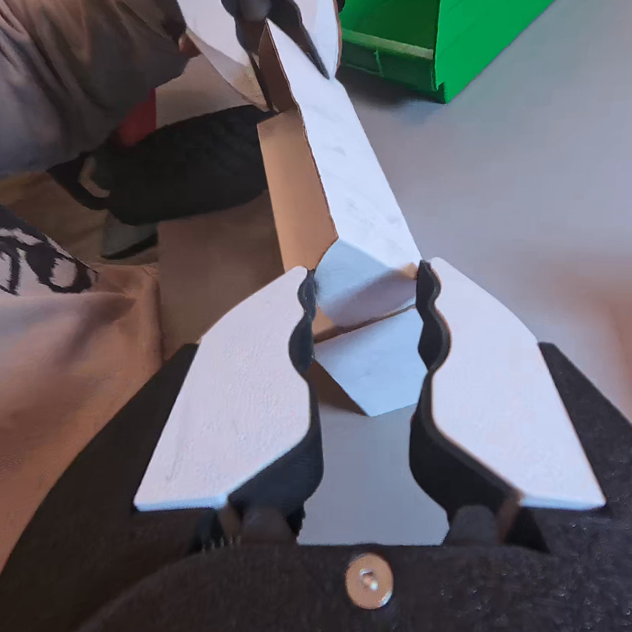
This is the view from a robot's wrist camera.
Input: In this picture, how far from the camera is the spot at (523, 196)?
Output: about 26.7 centimetres
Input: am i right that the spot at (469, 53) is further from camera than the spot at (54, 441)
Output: yes
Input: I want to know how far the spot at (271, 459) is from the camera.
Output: about 7.1 centimetres
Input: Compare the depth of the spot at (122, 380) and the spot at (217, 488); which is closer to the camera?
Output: the spot at (217, 488)
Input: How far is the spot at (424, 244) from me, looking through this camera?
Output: about 28.0 centimetres
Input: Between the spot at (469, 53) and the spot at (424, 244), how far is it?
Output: about 17.8 centimetres
